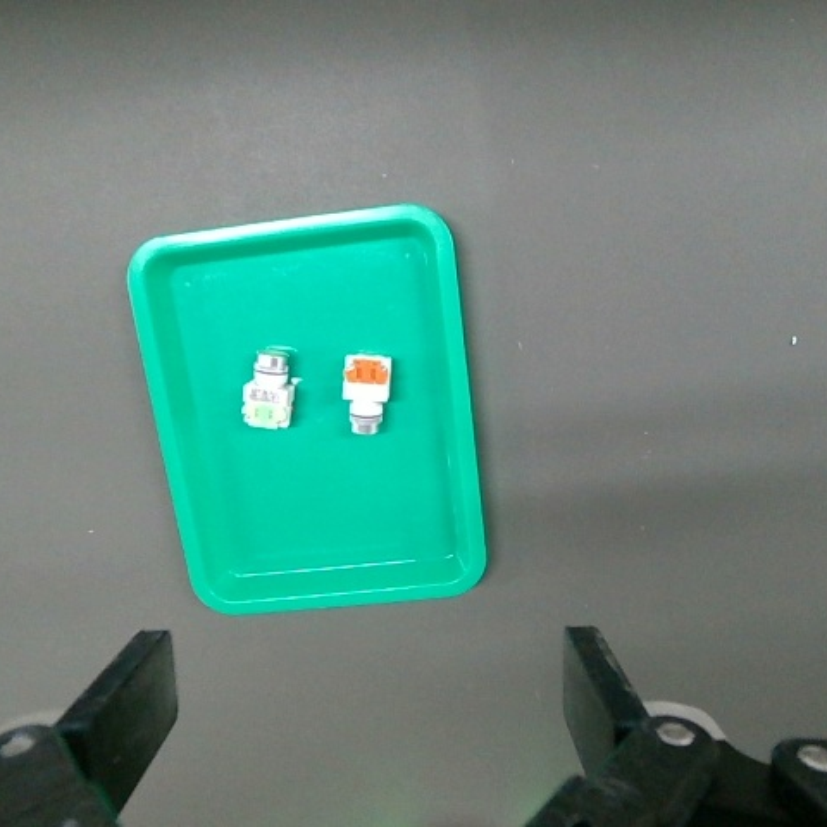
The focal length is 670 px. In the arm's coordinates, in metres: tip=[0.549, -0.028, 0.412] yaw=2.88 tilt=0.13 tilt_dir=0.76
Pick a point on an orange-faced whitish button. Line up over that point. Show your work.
Orange-faced whitish button: pixel (366, 390)
Where the gripper would land: (433, 398)
Gap right in the picture ≈ -0.054 m
Gap up in the picture ≈ 0.011 m
Picture right, in the arm's axes = (cos(yaw), sin(yaw)) = (cos(2.88), sin(2.88)) = (-0.966, 0.259)
Picture up, in the arm's axes = (-sin(yaw), cos(yaw)) = (-0.259, -0.966)
Move = gap right × picture right + gap up × picture up = -0.054 × (-0.966, 0.259) + 0.011 × (-0.259, -0.966) = (0.049, -0.025) m
Goal = tip + move = (0.549, -0.028) + (0.049, -0.025) = (0.598, -0.053) m
Distance to move = √(0.049² + (-0.025)²) = 0.055 m
Lined up to begin with (within 0.02 m)? 0.055 ≥ 0.02, so no
